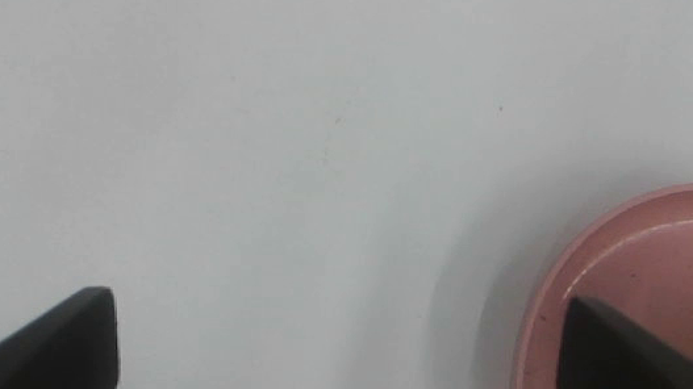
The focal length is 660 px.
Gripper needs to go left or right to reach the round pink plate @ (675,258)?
right
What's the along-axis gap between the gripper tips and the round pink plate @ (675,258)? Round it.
17 cm
